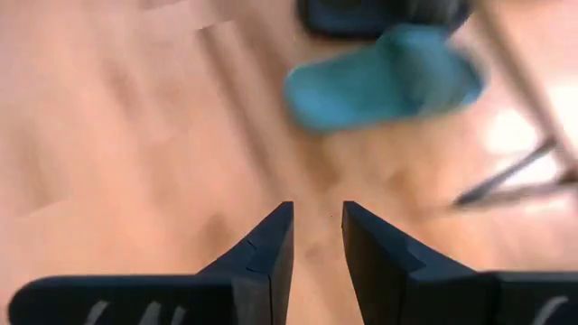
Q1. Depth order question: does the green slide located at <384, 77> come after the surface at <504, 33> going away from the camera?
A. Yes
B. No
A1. B

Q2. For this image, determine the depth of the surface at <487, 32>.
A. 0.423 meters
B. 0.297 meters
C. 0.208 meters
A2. A

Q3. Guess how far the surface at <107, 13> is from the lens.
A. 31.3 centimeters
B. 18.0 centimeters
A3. A

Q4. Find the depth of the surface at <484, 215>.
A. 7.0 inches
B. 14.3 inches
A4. B

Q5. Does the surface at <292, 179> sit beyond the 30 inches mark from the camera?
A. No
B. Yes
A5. A

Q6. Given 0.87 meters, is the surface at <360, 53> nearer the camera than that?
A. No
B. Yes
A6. B

